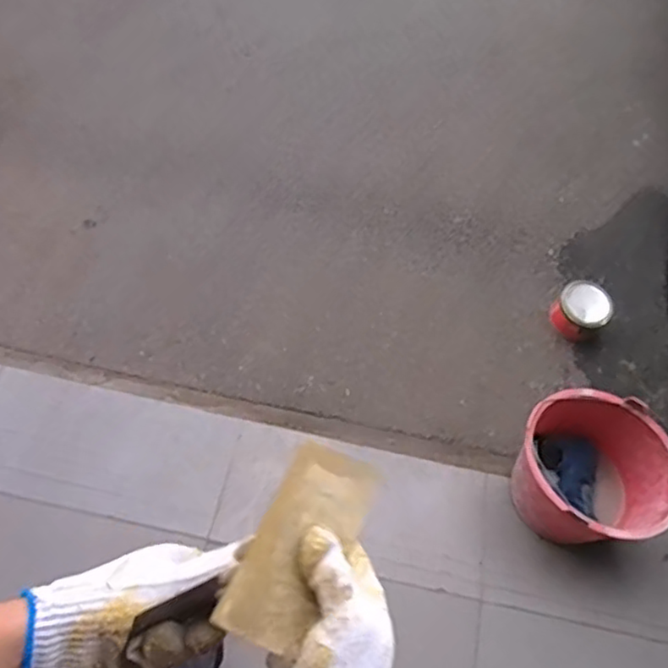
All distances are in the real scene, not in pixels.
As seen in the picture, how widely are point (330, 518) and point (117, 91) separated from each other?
1786 millimetres

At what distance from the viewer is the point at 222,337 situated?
1.599 meters

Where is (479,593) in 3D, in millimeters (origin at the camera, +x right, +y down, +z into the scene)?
(294, 524, 1340)

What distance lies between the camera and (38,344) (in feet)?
5.239

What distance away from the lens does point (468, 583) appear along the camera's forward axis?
1349 mm

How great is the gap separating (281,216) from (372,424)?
61.2 cm

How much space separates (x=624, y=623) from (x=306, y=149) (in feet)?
4.588

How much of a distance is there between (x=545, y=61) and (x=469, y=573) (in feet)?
5.149

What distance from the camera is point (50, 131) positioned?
179.5 cm

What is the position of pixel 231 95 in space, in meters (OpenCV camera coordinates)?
(-0.302, -0.704, 1.952)

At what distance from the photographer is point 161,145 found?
6.081ft

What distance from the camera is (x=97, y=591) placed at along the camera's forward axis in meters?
0.428

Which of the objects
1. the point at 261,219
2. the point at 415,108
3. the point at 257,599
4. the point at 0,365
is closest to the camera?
the point at 257,599

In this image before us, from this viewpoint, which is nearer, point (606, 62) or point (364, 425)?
point (364, 425)

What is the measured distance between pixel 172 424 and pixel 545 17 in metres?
1.731

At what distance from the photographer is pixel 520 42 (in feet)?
6.867

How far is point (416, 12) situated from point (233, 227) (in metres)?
0.945

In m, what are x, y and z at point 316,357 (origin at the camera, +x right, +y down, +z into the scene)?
(-0.041, 0.055, 1.589)

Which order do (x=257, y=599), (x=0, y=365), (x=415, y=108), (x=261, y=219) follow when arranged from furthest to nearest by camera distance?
1. (x=415, y=108)
2. (x=261, y=219)
3. (x=0, y=365)
4. (x=257, y=599)

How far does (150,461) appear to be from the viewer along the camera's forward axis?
1.523m

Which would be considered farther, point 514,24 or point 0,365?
point 514,24

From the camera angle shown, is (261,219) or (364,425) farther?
(261,219)

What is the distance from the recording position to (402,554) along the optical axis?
4.496 feet
